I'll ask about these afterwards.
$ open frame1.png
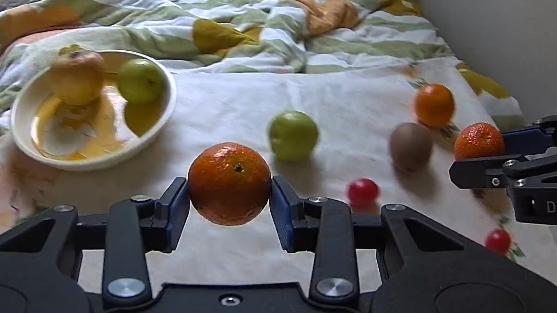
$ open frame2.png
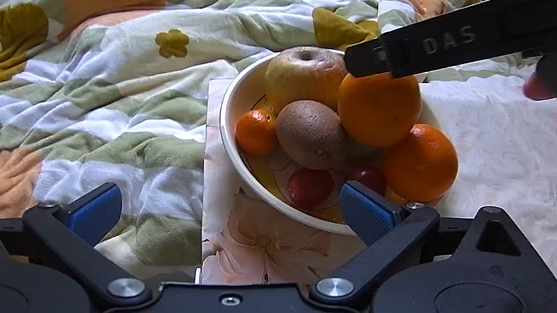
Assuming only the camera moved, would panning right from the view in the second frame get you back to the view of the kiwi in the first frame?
No.
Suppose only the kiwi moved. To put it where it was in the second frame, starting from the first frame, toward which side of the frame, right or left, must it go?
Left.
